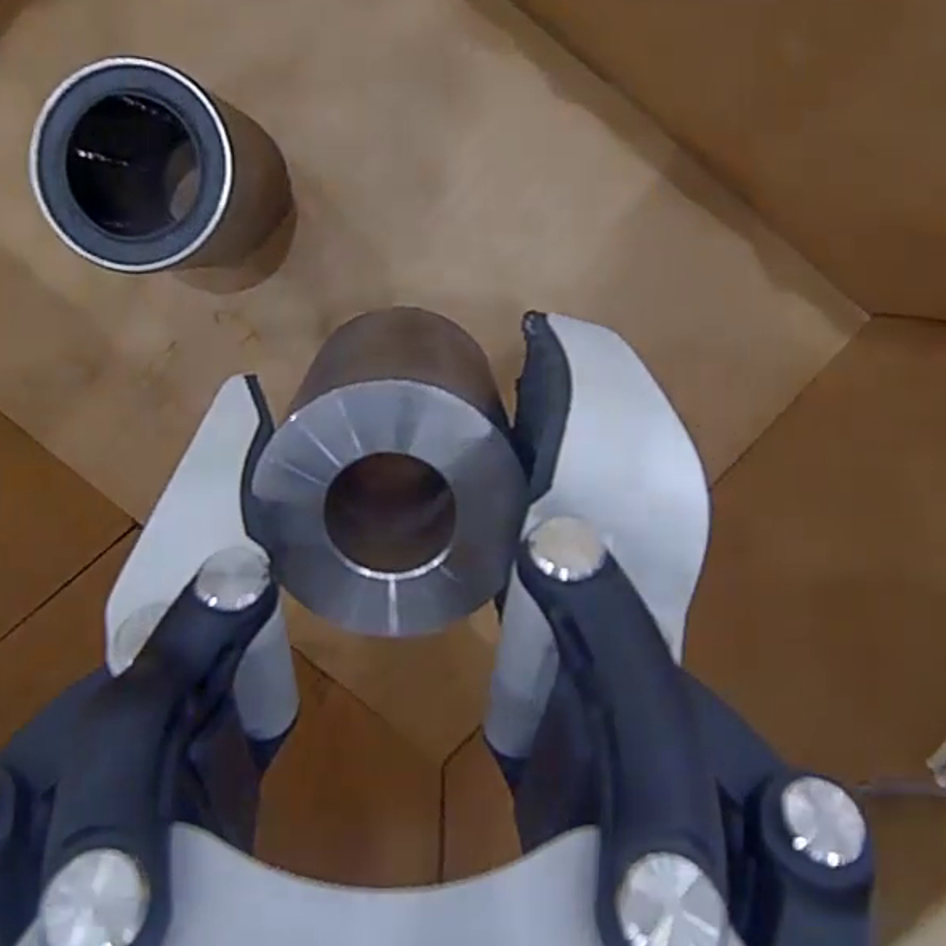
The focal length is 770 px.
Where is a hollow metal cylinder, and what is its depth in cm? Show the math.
Position in the image: (389, 493)
Edges: (255, 515), (509, 440)
Size in pixels = √((509 − 255)² + (515 − 440)²) = 265 px
Real size ≈ 3.4 cm
Distance from the camera = focal length × real size / size in pixels = 770 × 3.4 / 265 = 9.9 cm
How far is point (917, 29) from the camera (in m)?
0.11
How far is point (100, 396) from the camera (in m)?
0.27
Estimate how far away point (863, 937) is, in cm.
6.2
